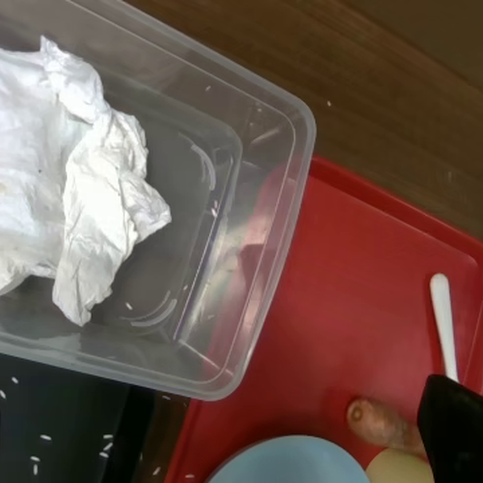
Estimate how much forward motion is left before the fingertips draw even with the white napkin at pixel 71,207. Answer in centimeters. 19 cm.
For alignment with the white napkin at pixel 71,207, is a left correction of the hand required? Yep.
